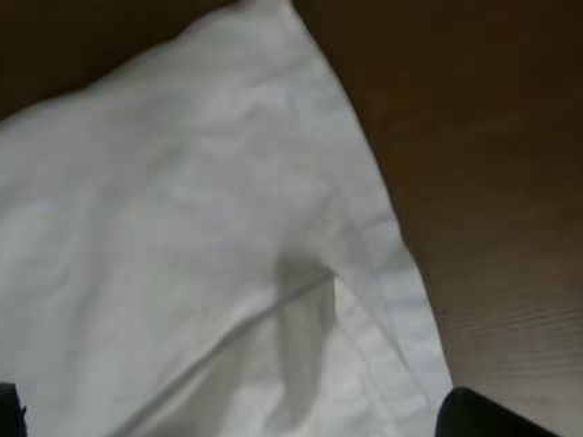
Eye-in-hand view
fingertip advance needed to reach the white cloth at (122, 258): 6 in
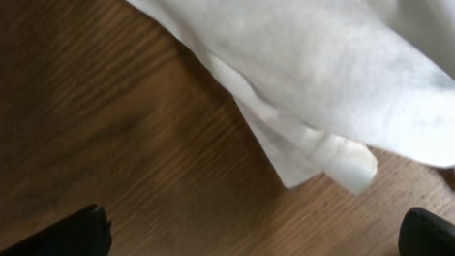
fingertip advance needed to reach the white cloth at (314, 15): 1 in
